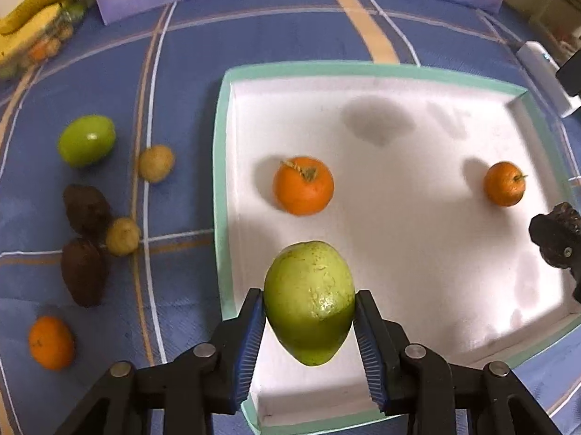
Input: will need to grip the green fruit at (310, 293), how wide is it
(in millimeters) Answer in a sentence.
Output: A grasp on the green fruit at (310, 293) requires a jaw opening of about 34 millimeters.
